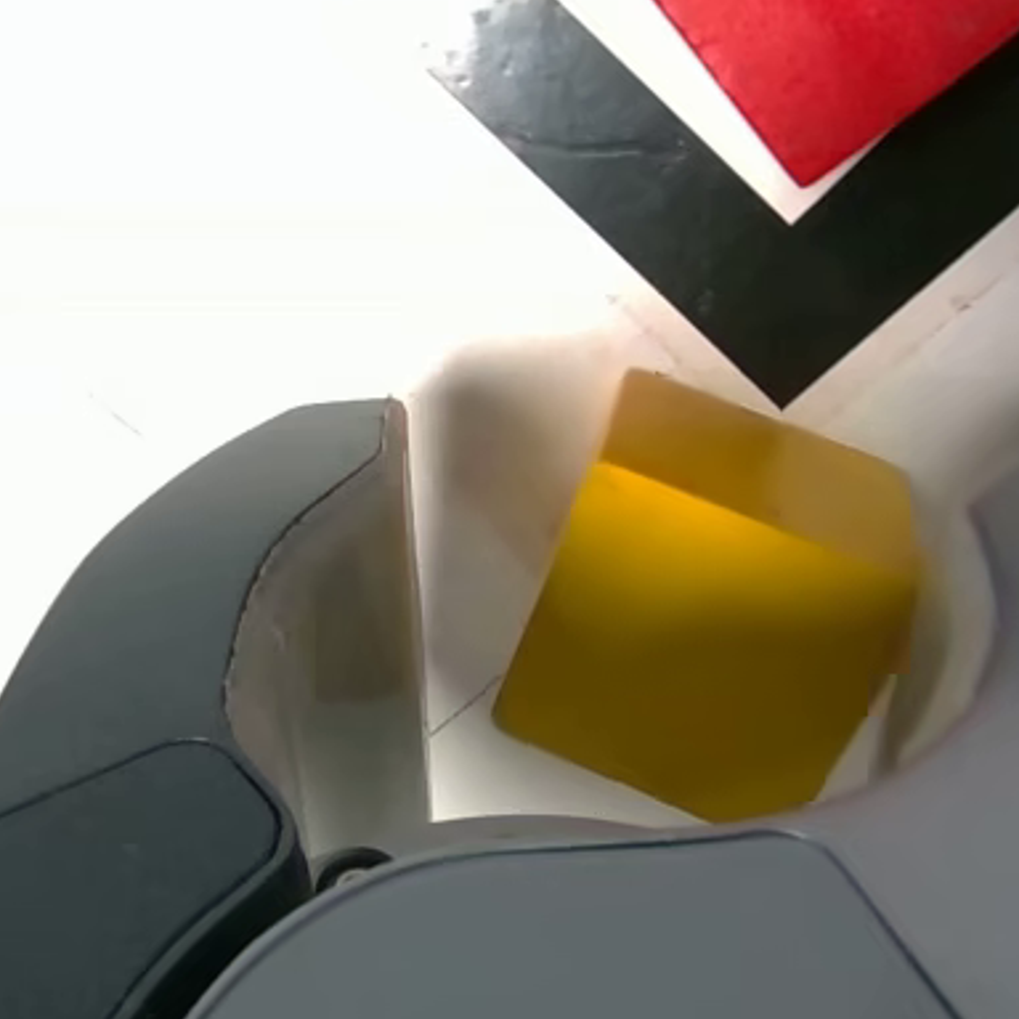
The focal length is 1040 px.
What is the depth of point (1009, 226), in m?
0.131
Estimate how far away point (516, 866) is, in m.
0.061
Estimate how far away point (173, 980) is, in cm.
6.1
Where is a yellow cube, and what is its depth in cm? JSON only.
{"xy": [712, 638], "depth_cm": 12.0}
